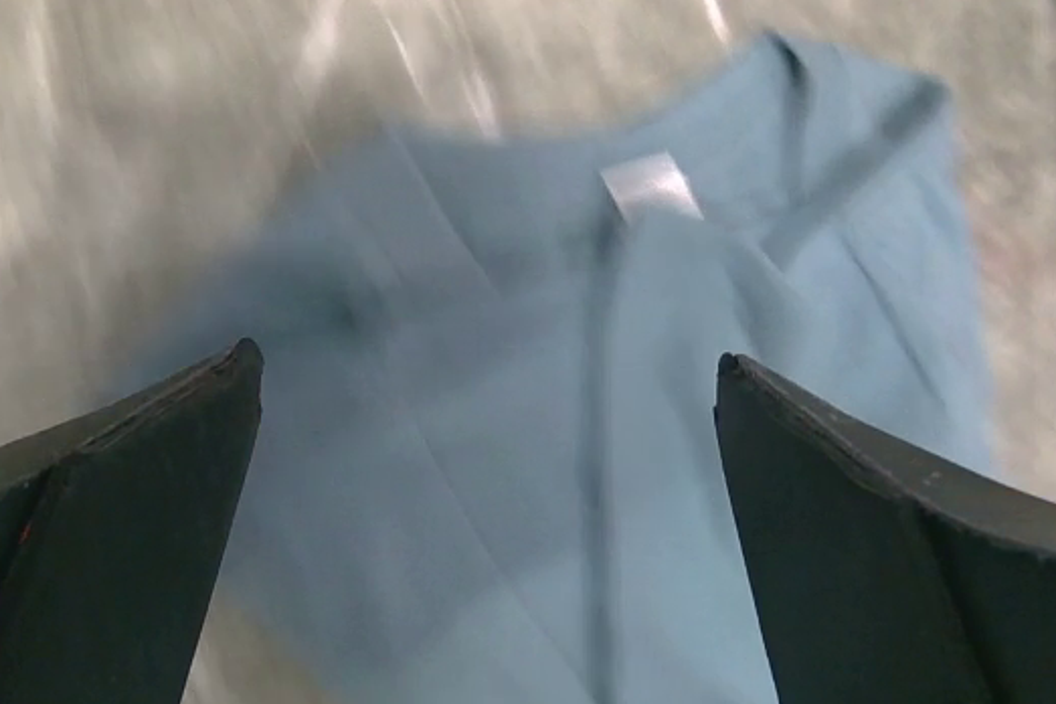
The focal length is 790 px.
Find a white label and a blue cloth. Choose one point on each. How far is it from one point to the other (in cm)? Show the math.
White label: at (648, 183), depth ≈ 25.5 cm
Blue cloth: at (486, 531), depth ≈ 22.5 cm
Offset in the image plane ≈ 11.4 cm
Depth offset = 25.5 − 22.5 = 3.0 cm
Straight-line distance = √(offset in the image plane² + depth offset²) = √(11.4² + 3.0²) = 11.8 cm
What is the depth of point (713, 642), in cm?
26.7
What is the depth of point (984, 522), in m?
0.072
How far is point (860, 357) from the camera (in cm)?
30.6
